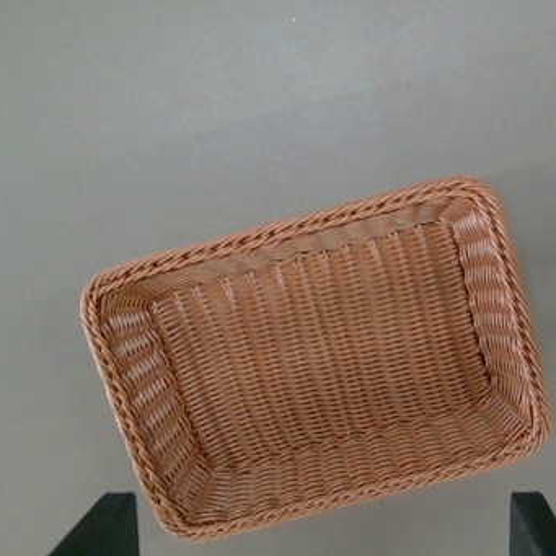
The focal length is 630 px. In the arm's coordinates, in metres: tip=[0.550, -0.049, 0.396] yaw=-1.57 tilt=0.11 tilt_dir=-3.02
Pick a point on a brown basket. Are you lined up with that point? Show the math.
Brown basket: pixel (336, 357)
Spot straight below the gripper: (347, 251)
Gap right in the picture ≈ -0.012 m
Gap up in the picture ≈ -0.096 m
Picture right, in the arm's axes = (cos(yaw), sin(yaw)) = (cos(-1.57), sin(-1.57)) = (0.001, -1.000)
Picture up, in the arm's axes = (-sin(yaw), cos(yaw)) = (1.000, 0.001)
Move = gap right × picture right + gap up × picture up = -0.012 × (0.001, -1.000) + (-0.096) × (1.000, 0.001) = (-0.096, 0.012) m
Target = tip + move = (0.550, -0.049) + (-0.096, 0.012) = (0.454, -0.037) m
Length of the move = √((-0.096)² + 0.012²) = 0.097 m
Lined up (within 0.02 m)? 0.097 ≥ 0.02, so no
